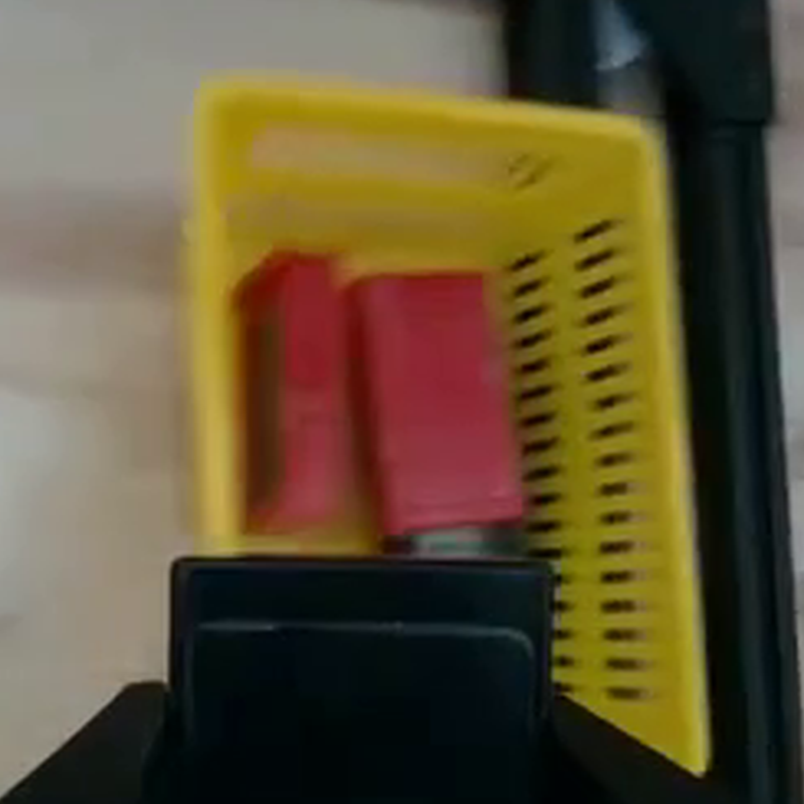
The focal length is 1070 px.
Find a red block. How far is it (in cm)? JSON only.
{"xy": [447, 461], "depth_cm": 24.8}
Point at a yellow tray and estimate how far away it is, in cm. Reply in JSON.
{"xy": [402, 182], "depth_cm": 25.1}
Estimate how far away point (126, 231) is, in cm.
26.4
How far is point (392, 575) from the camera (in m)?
0.095
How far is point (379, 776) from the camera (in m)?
0.094
